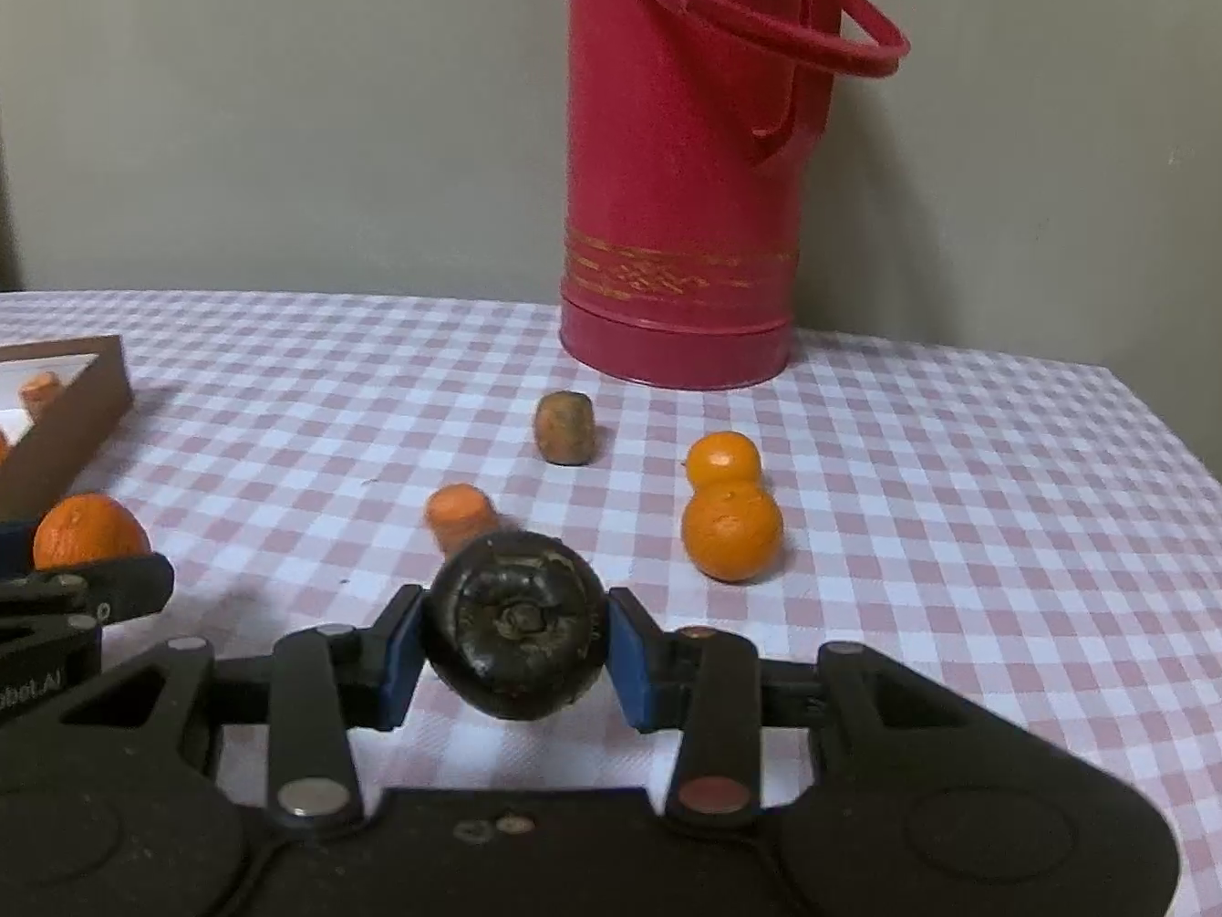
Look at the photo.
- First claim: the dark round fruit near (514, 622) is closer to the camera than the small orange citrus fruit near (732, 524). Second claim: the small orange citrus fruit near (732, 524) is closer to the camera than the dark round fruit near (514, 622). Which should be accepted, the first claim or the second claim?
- The first claim.
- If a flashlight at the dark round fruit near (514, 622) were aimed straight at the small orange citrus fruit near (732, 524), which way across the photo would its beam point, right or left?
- Right.
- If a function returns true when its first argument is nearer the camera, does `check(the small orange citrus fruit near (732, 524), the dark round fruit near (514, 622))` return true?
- No.
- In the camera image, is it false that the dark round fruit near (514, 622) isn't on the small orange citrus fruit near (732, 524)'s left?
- Yes.
